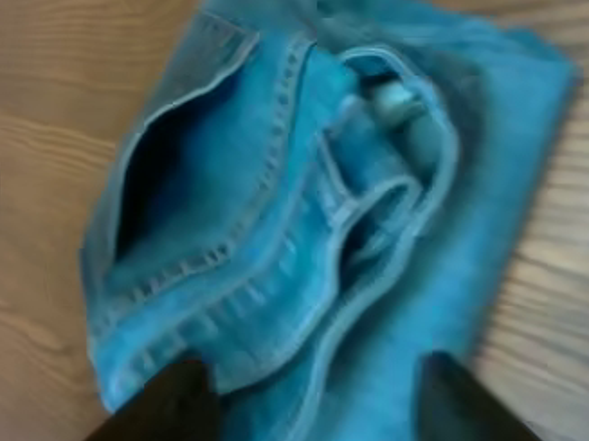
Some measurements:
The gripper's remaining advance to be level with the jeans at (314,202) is 12.0 centimeters.
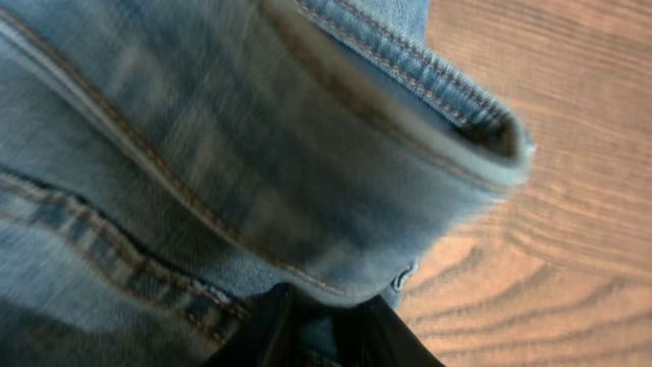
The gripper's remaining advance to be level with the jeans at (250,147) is 3.3 centimeters.
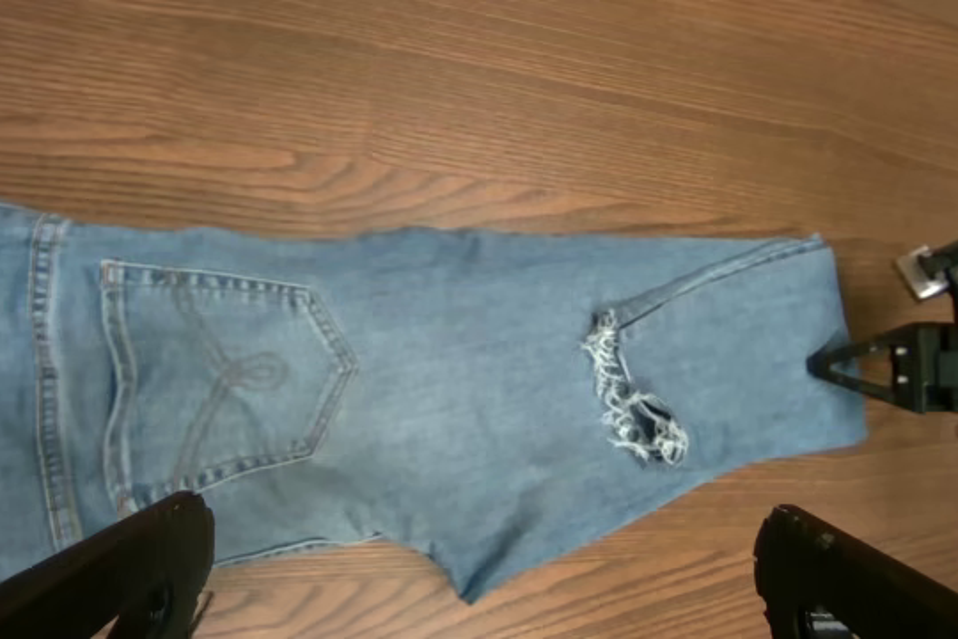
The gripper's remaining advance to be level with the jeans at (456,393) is 27.6 centimeters.
